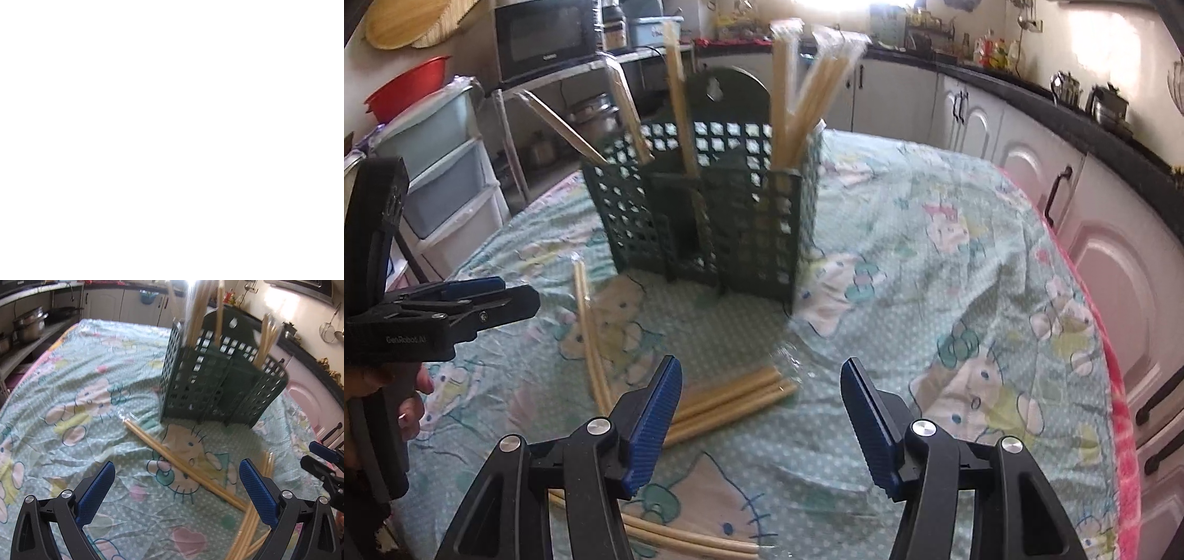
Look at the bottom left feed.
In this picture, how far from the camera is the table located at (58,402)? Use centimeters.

It's about 17.8 centimeters away.

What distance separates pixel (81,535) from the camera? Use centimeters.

Maybe 4.1 centimeters.

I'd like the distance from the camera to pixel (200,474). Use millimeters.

Close to 165 millimeters.

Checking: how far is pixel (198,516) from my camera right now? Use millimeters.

Approximately 133 millimeters.

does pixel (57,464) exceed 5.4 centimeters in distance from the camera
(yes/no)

yes

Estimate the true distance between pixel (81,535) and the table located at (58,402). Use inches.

The distance is about 7.9 inches.

